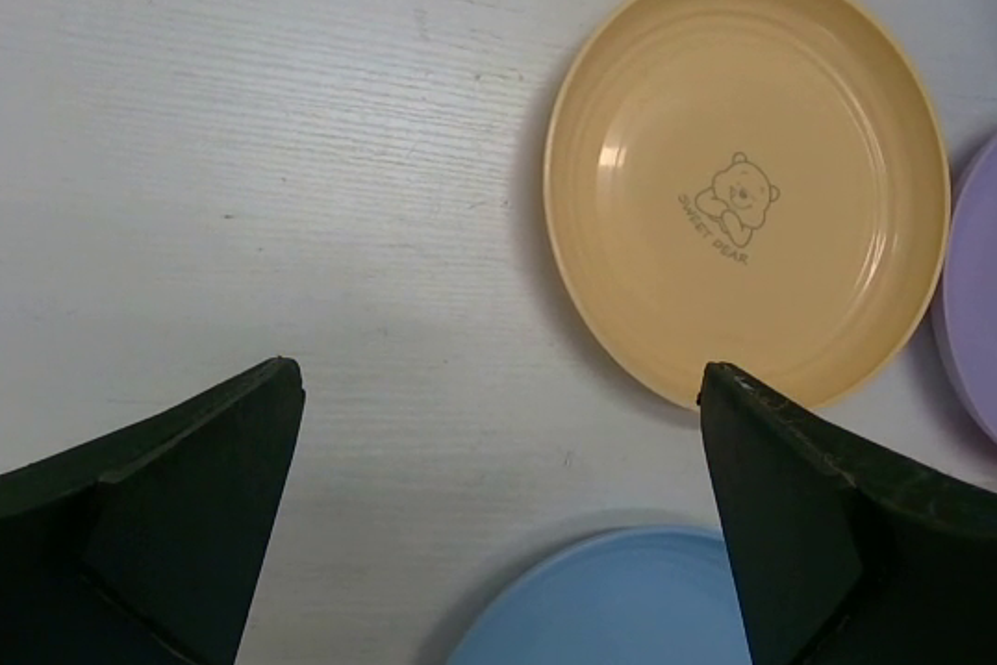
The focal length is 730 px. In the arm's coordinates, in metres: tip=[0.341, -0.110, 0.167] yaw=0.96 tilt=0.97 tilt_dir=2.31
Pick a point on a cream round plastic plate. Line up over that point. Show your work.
Cream round plastic plate: pixel (749, 173)
Where the gripper would land: (401, 354)
Gap right in the image ≈ 0.157 m
Gap up in the image ≈ 0.082 m
Image right, in the arm's axes = (cos(yaw), sin(yaw)) = (cos(0.96), sin(0.96)) = (0.574, 0.819)
Image up, in the arm's axes = (-sin(yaw), cos(yaw)) = (-0.819, 0.574)
Move = gap right × image right + gap up × image up = 0.157 × (0.574, 0.819) + 0.082 × (-0.819, 0.574) = (0.023, 0.176) m
New position = tip + move = (0.341, -0.110) + (0.023, 0.176) = (0.364, 0.066) m
Distance to move = √(0.023² + 0.176²) = 0.177 m
Lined up before moving (within 0.02 m)? 0.177 ≥ 0.02, so no
